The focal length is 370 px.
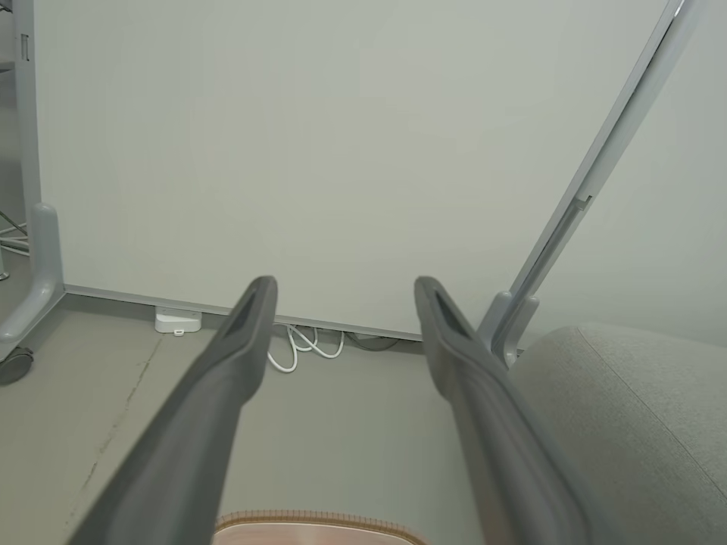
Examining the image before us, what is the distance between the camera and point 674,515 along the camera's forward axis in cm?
37.6

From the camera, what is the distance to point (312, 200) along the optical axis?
680mm

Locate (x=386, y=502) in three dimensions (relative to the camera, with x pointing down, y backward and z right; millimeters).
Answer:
(376, -603, 38)

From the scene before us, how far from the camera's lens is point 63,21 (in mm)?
484

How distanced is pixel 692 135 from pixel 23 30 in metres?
1.175

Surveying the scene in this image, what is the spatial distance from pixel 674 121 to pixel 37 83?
3.657 ft

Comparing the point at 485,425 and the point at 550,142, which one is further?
the point at 550,142

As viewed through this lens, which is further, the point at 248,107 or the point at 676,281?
the point at 676,281

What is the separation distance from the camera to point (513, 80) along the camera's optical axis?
0.618m

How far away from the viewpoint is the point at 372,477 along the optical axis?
0.634 m

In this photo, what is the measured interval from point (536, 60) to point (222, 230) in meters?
0.628

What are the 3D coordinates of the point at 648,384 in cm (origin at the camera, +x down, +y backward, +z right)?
(14.9, -48.2, 37.7)

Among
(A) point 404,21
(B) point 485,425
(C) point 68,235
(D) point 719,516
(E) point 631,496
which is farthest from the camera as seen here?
(C) point 68,235

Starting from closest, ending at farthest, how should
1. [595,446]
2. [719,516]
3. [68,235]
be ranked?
[719,516]
[595,446]
[68,235]

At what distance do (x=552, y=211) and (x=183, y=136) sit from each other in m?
0.719

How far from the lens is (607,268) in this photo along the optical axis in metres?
0.872

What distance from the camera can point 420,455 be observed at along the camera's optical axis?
699mm

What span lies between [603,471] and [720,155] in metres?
0.733

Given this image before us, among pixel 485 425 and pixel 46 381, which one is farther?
pixel 46 381

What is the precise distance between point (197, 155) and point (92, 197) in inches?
7.92

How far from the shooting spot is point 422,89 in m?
0.606

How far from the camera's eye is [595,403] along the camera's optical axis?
0.500m

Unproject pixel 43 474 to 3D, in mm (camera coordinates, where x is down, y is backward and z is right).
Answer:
(279, -486, -440)
